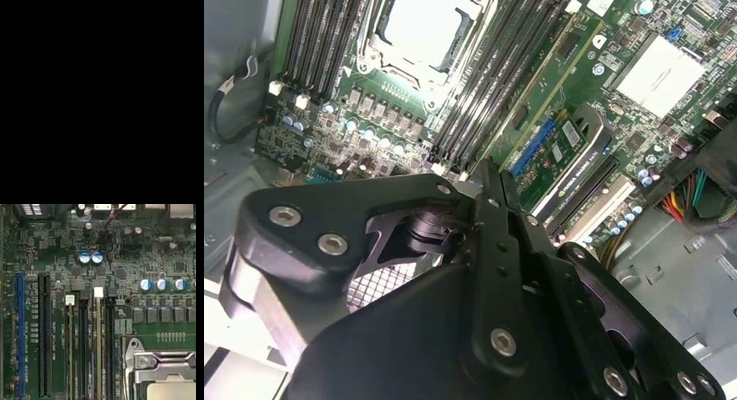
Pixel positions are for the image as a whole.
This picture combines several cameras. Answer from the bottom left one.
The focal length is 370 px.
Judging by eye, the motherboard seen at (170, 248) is 280mm from the camera.
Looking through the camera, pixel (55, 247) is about 276mm away.
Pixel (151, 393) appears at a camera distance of 276mm.
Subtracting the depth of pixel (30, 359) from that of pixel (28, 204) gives -43mm.
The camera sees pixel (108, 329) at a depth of 278mm.
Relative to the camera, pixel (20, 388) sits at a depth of 266mm.
